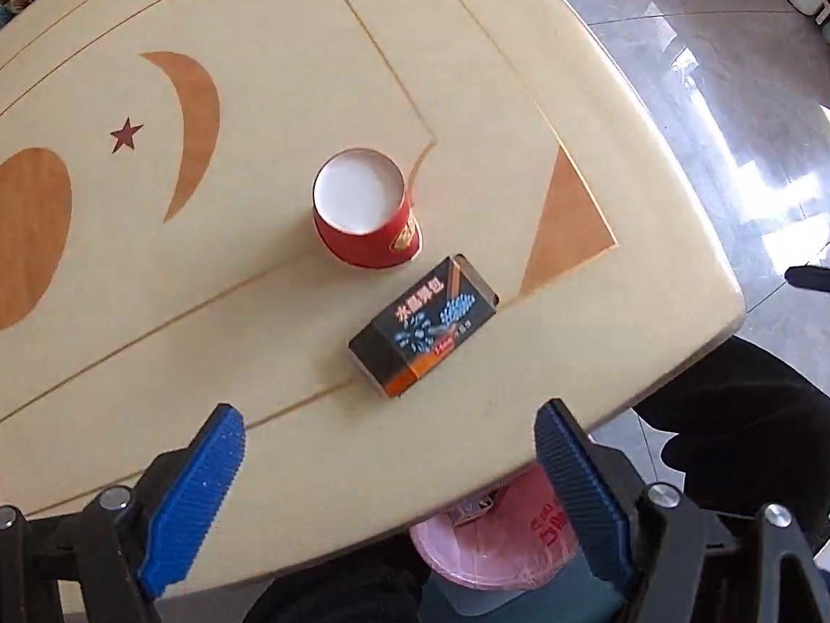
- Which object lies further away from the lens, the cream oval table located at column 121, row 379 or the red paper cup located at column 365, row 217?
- The cream oval table.
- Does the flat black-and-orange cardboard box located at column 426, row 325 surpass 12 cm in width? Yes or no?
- No.
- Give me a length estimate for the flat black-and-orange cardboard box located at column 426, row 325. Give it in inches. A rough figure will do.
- 4 in.
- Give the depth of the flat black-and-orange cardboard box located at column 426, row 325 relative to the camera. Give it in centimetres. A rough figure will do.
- 29 cm.
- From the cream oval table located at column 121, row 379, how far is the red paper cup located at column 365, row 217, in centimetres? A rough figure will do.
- 25 cm.
